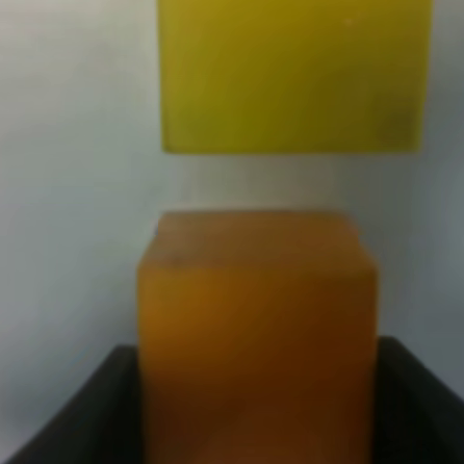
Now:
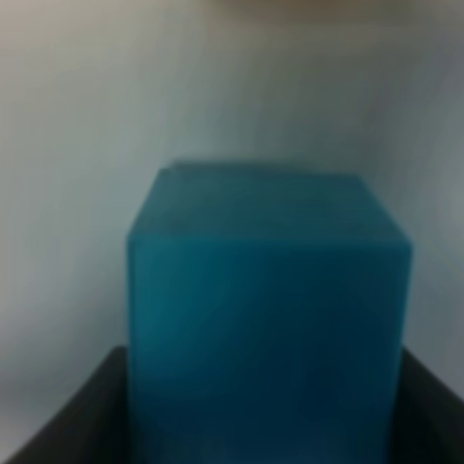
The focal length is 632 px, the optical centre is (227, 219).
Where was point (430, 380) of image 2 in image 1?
on the gripper
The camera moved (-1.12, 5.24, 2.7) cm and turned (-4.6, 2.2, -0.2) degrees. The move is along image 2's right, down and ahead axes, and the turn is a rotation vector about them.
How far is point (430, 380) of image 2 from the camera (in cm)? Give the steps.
In image 1: it moves with the camera, so can't triangulate
Estimated depth ≈ 11.5 cm
